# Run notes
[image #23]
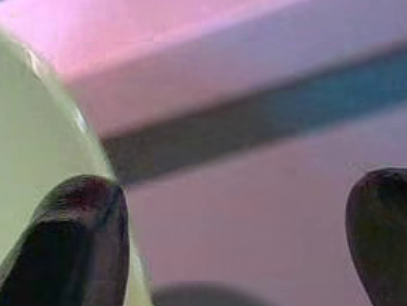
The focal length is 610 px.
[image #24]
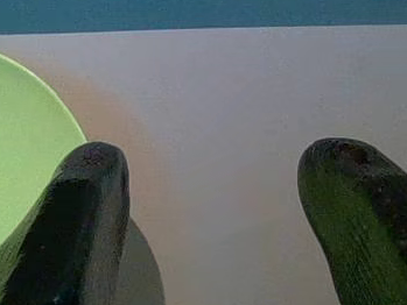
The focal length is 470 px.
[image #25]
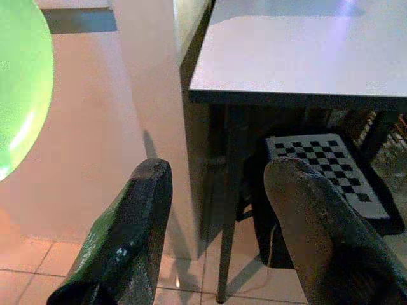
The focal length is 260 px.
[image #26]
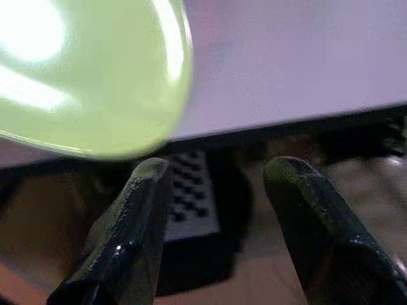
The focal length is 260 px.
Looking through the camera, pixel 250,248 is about 88 cm away.
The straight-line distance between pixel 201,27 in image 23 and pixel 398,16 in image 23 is 8 cm.
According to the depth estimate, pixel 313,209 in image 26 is 7 cm from the camera.
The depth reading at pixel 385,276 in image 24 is 7 cm.
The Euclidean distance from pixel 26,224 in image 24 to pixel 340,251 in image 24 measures 5 cm.
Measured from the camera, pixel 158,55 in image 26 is 20 cm away.
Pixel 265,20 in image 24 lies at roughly 27 cm from the camera.
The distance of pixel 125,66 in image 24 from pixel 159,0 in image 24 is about 5 cm.
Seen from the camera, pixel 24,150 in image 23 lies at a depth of 15 cm.
